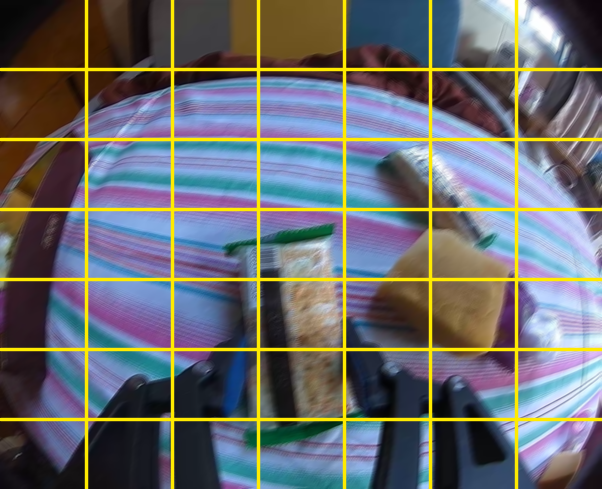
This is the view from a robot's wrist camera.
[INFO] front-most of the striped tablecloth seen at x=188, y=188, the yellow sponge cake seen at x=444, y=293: the yellow sponge cake
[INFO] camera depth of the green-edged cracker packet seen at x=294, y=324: 10.3cm
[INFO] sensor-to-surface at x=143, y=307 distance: 12.2cm
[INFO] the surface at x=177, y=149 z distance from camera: 17.9cm
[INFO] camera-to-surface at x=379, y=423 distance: 9.8cm
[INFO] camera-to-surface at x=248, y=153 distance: 17.4cm
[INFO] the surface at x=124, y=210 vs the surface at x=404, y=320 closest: the surface at x=404, y=320
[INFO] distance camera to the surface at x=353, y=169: 16.9cm
